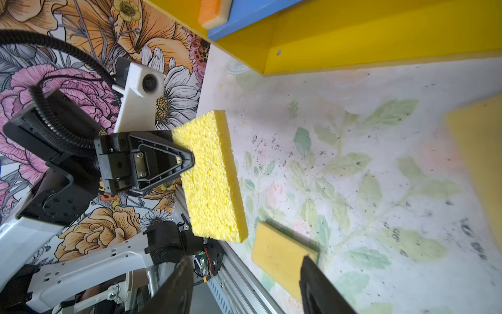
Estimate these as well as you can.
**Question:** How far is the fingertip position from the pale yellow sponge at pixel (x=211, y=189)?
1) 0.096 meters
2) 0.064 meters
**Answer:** 1)

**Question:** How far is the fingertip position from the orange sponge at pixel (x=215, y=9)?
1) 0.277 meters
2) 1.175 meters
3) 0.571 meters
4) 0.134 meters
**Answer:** 1)

